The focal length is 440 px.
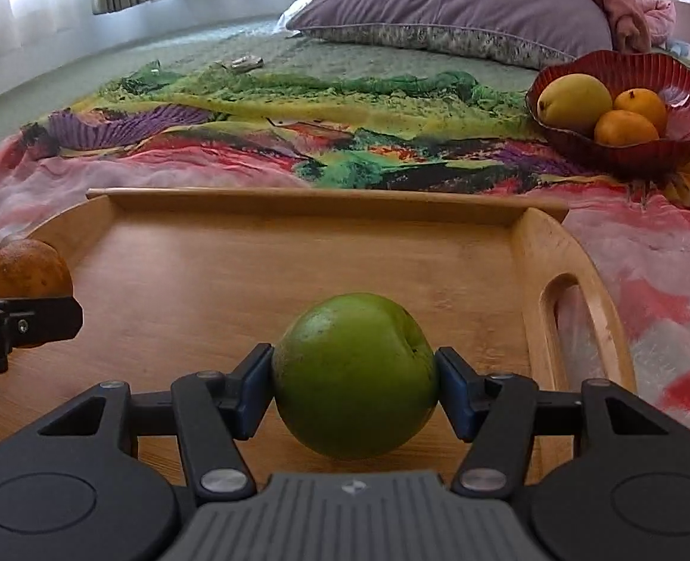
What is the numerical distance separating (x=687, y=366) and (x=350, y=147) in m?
0.338

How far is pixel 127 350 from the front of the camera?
22.4cm

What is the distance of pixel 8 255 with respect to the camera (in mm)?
161

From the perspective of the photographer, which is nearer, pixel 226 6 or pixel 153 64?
pixel 153 64

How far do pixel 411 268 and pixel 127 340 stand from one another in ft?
0.557

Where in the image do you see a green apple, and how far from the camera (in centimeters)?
[354,373], 11.6 centimeters

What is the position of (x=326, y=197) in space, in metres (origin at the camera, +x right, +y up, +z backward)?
(-0.013, 0.056, -0.299)

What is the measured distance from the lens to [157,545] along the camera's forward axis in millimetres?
45

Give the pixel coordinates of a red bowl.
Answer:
[689,129]

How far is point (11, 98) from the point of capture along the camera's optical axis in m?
0.944

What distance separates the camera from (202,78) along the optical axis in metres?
0.637

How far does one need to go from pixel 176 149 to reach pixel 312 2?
622 mm

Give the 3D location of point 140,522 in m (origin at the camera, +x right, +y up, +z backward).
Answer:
(-0.027, -0.032, -0.048)

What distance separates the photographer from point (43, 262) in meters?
0.170

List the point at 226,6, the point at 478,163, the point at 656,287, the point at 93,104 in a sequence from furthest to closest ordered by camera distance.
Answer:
the point at 226,6
the point at 93,104
the point at 478,163
the point at 656,287

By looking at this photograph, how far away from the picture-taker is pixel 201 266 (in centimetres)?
27.5

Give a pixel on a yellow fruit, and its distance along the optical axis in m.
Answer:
(573, 102), 0.367 m

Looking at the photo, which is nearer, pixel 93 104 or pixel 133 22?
pixel 93 104

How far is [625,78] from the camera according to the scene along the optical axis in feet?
1.347

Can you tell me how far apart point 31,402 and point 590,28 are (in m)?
0.894
